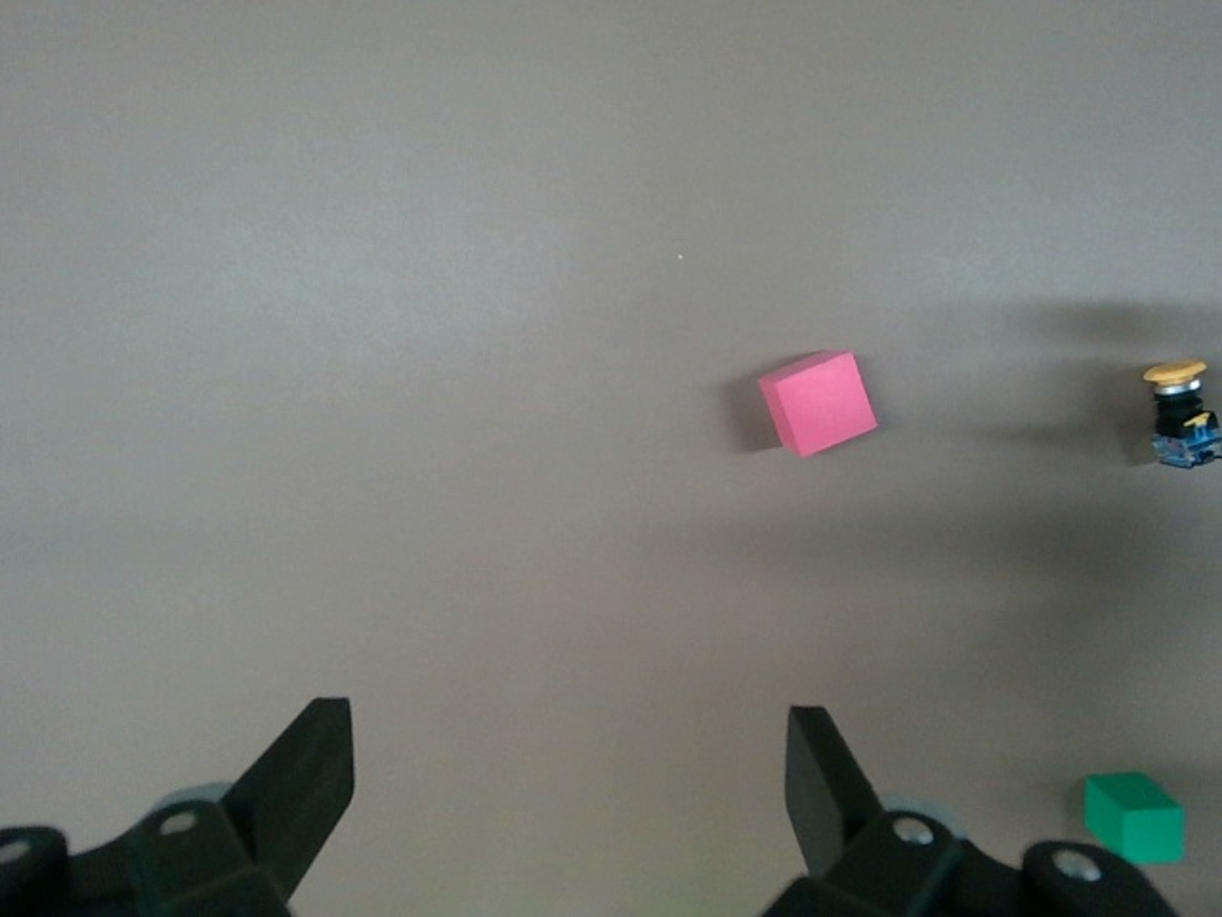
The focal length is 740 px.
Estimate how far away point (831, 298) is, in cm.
57.7
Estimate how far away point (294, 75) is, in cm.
54.6
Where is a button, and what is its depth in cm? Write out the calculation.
Location: (1180, 411)
Opposite edges: (1178, 364), (1190, 466)
Apparent size = sqrt((1190 - 1178)^2 + (466 - 364)^2) = 103 px
Physical size: about 8.1 cm
Depth = focal length * physical size / apparent size = 740 * 8.1 / 103 = 58.2 cm
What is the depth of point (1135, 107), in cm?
55.2
